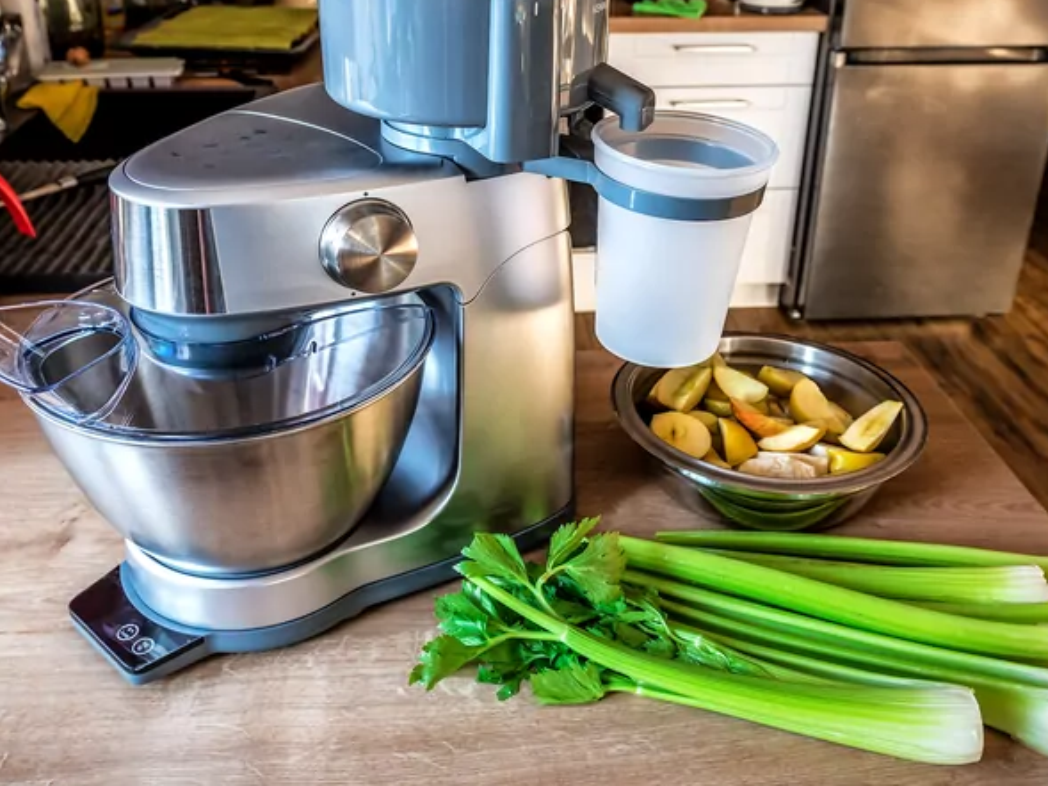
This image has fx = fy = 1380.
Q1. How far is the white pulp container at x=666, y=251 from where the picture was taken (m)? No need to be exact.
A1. The camera is 0.93 m from the white pulp container at x=666, y=251.

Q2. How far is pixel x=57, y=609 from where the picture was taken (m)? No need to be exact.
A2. The camera is 1.00 m from pixel x=57, y=609.

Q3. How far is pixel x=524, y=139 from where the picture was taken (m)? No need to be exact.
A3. The camera is 0.93 m from pixel x=524, y=139.

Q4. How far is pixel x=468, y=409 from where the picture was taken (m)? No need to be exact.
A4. The camera is 1.01 m from pixel x=468, y=409.

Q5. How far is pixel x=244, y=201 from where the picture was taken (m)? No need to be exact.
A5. The camera is 0.92 m from pixel x=244, y=201.

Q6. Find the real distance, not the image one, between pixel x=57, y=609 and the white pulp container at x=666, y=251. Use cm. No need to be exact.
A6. 51 cm or so.

